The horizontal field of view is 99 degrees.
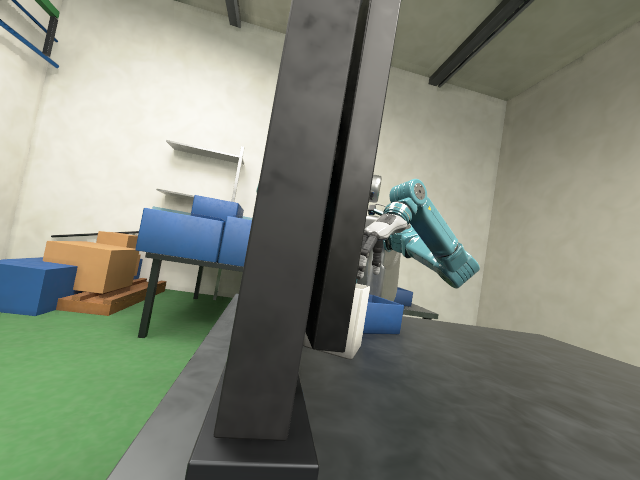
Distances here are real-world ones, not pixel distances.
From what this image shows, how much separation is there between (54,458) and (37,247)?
4754mm

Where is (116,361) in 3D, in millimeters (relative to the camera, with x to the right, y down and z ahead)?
(-1513, 903, 2037)

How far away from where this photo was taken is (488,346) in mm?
781

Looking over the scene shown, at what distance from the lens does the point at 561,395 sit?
1.638ft

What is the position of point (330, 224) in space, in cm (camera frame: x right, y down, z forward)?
(1.0, -1.4, 24.8)

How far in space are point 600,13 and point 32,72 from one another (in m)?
8.389

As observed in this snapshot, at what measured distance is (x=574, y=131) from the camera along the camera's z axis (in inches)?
175.71

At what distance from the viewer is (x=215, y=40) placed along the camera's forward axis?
4.931 meters

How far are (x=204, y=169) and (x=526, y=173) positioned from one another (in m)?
5.984

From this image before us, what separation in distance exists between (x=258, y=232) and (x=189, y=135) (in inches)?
215.44

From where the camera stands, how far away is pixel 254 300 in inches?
7.37

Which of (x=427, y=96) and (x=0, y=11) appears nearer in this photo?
(x=0, y=11)

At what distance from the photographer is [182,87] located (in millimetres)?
4818

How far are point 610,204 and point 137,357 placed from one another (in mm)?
5889

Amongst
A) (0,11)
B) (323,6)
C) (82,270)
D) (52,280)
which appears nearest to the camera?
(323,6)

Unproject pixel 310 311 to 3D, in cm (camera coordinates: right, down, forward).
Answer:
(-0.9, 7.1, 27.1)

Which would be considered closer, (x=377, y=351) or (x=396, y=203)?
(x=377, y=351)

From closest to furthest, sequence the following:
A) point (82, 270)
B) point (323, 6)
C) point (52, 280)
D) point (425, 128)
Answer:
point (323, 6) → point (52, 280) → point (82, 270) → point (425, 128)

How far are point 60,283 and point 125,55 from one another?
4065 mm

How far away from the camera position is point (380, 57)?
0.819 ft

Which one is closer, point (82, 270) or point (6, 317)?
point (6, 317)

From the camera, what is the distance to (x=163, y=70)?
4.767 metres

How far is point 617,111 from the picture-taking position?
3918mm
